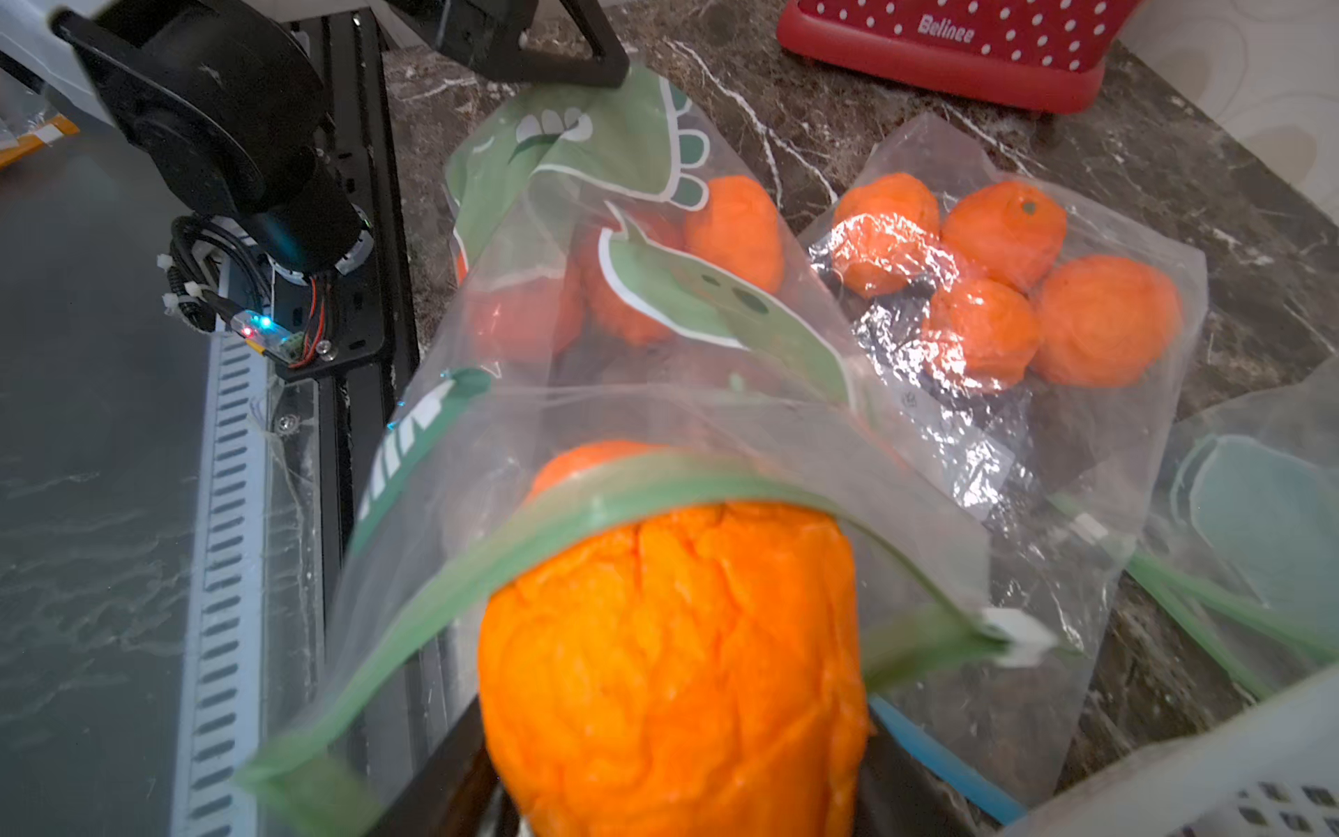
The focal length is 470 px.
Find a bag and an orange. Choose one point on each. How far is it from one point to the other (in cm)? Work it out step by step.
Bag: pixel (1025, 309), depth ≈ 26.4 cm
Orange: pixel (1006, 224), depth ≈ 28.3 cm
Gap in the image plane ≈ 5.2 cm
Depth gap = 28.3 - 26.4 = 1.9 cm
Straight-line distance = sqrt(gap in the image plane^2 + depth gap^2) = sqrt(5.2^2 + 1.9^2) = 5.5 cm
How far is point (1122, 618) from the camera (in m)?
0.254
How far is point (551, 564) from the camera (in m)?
0.074
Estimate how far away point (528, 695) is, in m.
0.064
